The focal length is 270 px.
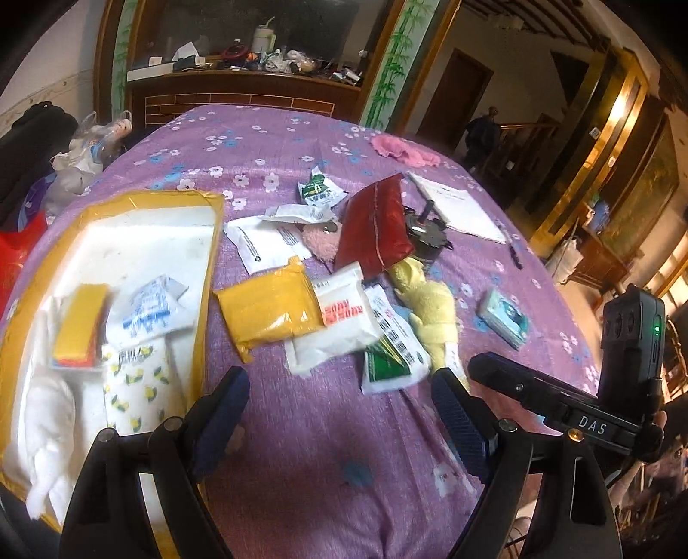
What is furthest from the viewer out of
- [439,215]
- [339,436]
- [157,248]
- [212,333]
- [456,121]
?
[456,121]

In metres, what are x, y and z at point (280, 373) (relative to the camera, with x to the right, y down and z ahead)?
(-0.044, 0.057, 0.185)

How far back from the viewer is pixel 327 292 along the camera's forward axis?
20.8cm

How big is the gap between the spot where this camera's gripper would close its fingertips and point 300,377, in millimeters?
69

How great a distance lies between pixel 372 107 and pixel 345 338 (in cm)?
145.3

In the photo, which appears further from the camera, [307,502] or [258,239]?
[258,239]

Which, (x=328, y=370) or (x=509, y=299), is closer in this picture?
(x=328, y=370)

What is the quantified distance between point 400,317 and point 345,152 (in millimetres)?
435

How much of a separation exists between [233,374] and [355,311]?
0.375 feet

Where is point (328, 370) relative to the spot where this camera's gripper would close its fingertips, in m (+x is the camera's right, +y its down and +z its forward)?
(-0.008, 0.022, 0.068)

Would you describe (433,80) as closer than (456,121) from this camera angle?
Yes

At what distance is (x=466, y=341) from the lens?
0.258 metres

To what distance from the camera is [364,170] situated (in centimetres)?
45.9

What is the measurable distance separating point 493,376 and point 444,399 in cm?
7.8

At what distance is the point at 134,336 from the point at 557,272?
9.351ft

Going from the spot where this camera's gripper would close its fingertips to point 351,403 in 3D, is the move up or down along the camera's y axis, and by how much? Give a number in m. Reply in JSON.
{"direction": "down", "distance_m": 0.045}

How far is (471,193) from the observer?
58.5cm

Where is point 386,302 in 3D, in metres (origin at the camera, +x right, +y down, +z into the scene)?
(0.038, 0.005, 0.212)

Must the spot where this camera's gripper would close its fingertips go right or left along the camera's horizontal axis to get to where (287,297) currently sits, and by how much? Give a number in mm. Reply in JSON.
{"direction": "left", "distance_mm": 38}

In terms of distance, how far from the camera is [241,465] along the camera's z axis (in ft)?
0.440

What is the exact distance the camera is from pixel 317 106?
101.4cm

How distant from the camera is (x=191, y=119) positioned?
0.454 meters

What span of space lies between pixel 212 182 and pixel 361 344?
26.8 cm

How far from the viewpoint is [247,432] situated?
0.150 meters

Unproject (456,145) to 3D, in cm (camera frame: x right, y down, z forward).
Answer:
(207.9, -268.8, 381.7)

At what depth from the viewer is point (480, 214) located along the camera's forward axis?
49.4 cm

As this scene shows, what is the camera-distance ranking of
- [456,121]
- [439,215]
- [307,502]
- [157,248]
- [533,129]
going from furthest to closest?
[456,121], [533,129], [439,215], [157,248], [307,502]
